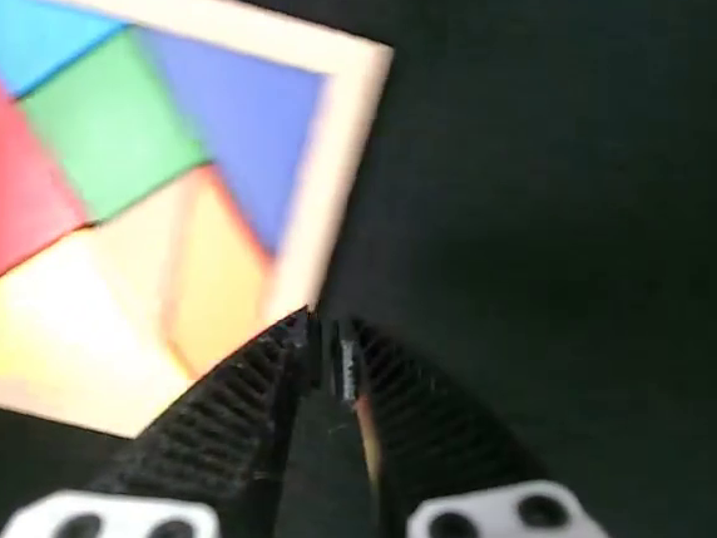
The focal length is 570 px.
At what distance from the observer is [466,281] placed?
157mm

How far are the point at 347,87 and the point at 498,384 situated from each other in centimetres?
9.3

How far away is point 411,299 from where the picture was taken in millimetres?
159

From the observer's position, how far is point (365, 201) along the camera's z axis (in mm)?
151

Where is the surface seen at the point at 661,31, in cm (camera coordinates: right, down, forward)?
(7.4, -5.8, 13.7)

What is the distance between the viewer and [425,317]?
0.161 meters

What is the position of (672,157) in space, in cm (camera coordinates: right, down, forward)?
(8.0, -2.9, 14.5)

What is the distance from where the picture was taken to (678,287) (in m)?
0.155

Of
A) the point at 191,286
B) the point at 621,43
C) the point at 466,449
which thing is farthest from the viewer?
the point at 191,286

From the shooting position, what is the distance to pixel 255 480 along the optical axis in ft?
0.281

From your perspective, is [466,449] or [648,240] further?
[648,240]

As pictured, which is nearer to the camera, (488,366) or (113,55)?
(113,55)

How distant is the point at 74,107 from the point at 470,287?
11.3 cm

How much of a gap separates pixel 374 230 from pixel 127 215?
0.067 m

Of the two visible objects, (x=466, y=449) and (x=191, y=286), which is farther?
(x=191, y=286)

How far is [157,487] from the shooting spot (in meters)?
0.082

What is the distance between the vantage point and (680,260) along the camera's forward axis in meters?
0.153

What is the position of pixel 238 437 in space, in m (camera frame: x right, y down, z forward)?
(-0.019, 0.027, 0.092)

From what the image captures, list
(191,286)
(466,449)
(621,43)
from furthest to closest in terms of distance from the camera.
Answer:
(191,286), (621,43), (466,449)

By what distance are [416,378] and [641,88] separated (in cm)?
9.5

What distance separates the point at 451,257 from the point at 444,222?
0.033 ft

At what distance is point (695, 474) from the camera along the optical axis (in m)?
0.172

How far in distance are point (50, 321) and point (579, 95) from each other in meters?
0.153
